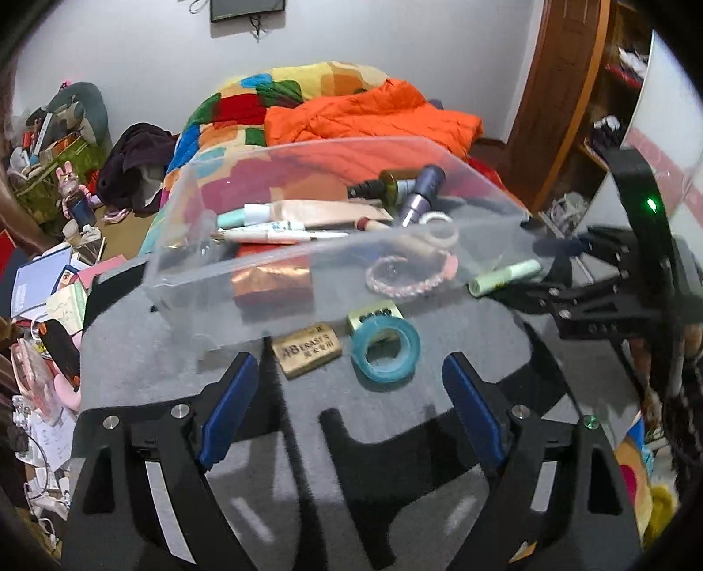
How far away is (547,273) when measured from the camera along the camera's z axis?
24.0 cm

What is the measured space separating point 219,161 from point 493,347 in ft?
0.920

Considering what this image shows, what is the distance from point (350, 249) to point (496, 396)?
0.097m

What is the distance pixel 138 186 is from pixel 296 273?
882 mm

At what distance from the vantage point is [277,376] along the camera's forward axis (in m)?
0.159

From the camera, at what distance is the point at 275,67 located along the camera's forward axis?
1148 mm

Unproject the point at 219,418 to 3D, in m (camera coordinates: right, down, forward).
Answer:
(-0.042, 0.042, 0.071)

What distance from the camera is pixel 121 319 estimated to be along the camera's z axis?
6.64 inches

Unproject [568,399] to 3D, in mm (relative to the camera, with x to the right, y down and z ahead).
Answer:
(167, 88, 145)

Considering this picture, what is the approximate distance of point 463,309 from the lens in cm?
20.2

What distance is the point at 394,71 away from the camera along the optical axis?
1.342 metres

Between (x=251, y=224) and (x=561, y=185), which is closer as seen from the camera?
(x=251, y=224)

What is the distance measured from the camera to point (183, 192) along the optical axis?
0.172m

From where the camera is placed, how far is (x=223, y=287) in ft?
0.413

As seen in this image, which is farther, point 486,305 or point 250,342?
point 486,305

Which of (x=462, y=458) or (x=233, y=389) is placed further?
(x=462, y=458)

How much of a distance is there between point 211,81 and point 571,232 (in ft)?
7.205

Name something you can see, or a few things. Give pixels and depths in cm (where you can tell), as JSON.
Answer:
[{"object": "pale green tube", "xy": [505, 277], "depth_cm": 21.1}, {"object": "wooden wardrobe", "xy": [567, 87]}, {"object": "tan eraser", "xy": [306, 349], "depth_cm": 16.3}, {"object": "clear plastic bin", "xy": [272, 281]}, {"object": "teal tape roll", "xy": [385, 351], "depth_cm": 17.5}, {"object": "colourful quilt", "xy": [245, 100], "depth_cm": 59.5}]
